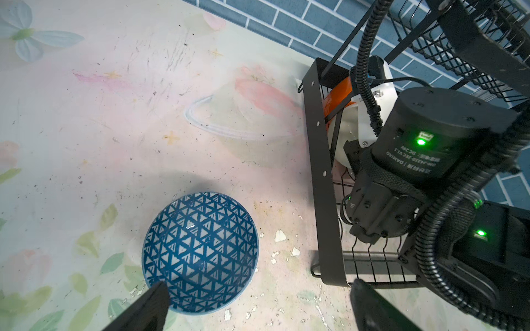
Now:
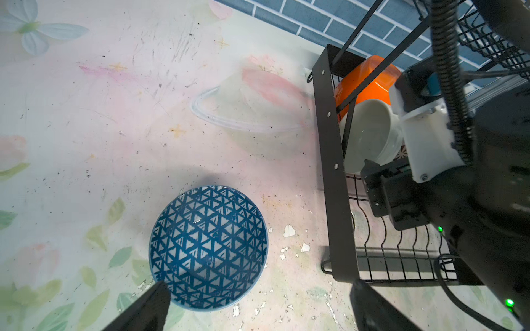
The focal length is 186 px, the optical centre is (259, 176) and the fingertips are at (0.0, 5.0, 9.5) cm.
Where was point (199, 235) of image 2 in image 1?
[192, 240]
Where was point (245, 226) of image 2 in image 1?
[237, 232]
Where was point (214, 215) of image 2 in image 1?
[207, 221]
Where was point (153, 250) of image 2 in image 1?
[146, 255]
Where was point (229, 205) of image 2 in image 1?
[221, 211]
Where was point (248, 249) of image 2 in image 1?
[239, 254]
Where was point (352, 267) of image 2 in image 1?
[339, 271]
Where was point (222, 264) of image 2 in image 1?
[214, 269]
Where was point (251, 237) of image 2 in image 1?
[242, 242]
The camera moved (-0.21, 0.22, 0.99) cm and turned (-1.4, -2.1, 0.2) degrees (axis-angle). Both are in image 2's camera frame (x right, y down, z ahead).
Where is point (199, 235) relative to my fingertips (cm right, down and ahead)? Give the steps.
Match in image 1: (192, 240)
Lens distortion: small
With the camera's turn undone = (192, 240) rotated by (1.4, 2.1, -0.2) degrees = (200, 234)
Parallax in x = 200 - 199 = 1 px, too small to triangulate
Depth by eye ≈ 23.3 cm
Right of the camera ≈ -7.4 cm
Down from the camera ≈ 6.8 cm
Offset = (right, down, depth) - fingertips = (-7.4, 6.8, 23.3) - (0.0, 5.0, 9.5) = (-7.4, 1.8, 13.8) cm
If I closed now, would that point be between the fingertips? no
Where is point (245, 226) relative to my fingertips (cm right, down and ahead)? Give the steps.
Match in image 1: (237, 232)
Lens distortion: small
With the camera's turn undone = (237, 232) rotated by (1.4, 2.1, -0.2) degrees = (244, 227)
Parallax in x = 244 - 245 = -1 px, too small to triangulate
Depth by eye ≈ 23.4 cm
Right of the camera ≈ -1.7 cm
Down from the camera ≈ 5.9 cm
Offset = (right, down, depth) - fingertips = (-1.7, 5.9, 23.4) - (0.0, 5.0, 9.5) = (-1.7, 0.9, 13.9) cm
If I closed now, would that point be between the fingertips? no
